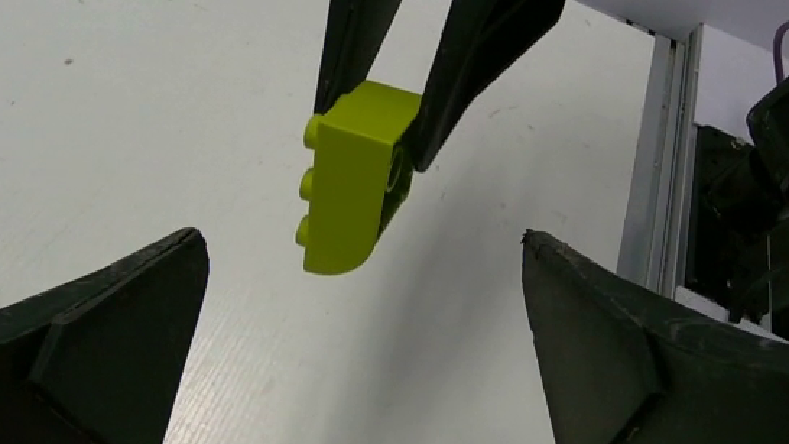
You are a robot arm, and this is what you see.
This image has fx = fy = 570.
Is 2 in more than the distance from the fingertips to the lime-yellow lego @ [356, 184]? yes
